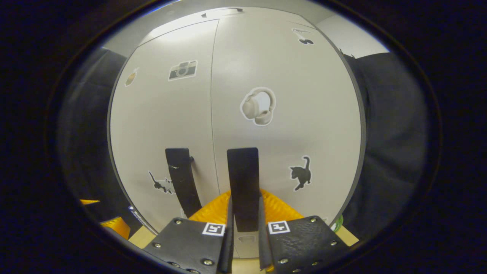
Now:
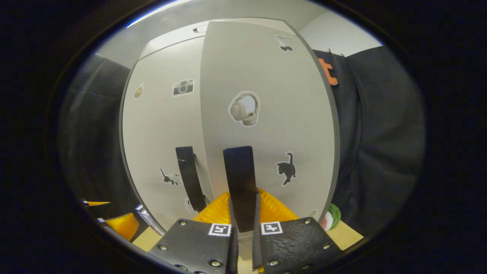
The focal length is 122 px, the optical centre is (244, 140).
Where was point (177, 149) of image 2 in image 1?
[168, 150]
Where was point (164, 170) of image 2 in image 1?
[154, 174]
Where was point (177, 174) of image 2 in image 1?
[169, 181]
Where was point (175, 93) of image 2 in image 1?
[171, 76]
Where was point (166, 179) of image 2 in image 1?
[156, 185]
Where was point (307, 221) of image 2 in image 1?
on the gripper
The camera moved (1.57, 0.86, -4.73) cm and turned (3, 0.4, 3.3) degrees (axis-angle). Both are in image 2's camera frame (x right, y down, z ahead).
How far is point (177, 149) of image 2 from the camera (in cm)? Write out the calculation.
Match in image 1: (168, 150)
Lens distortion: too large to triangulate
Estimated depth ~ 15.9 cm
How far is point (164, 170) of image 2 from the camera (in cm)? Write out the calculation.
Match in image 1: (154, 174)
Lens distortion: too large to triangulate
Estimated depth ~ 18.1 cm
